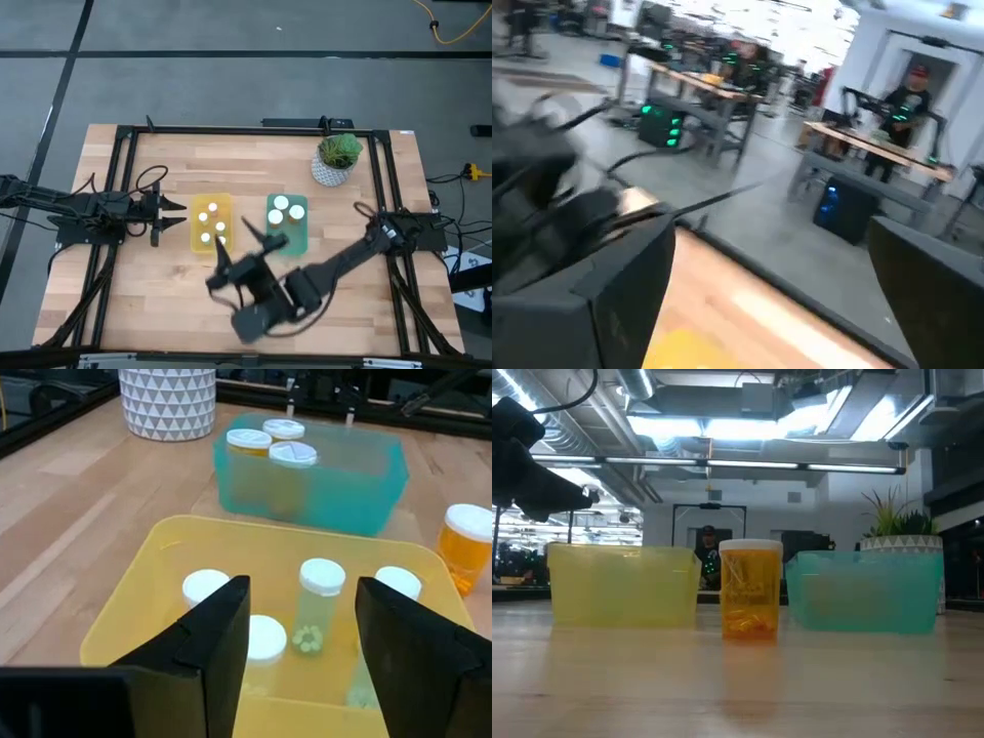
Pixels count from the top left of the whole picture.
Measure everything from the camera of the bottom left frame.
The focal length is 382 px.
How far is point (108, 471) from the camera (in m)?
0.444
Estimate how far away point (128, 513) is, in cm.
37.6
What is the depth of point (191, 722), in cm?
5.5
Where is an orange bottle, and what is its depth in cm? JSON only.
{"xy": [472, 548], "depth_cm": 29.1}
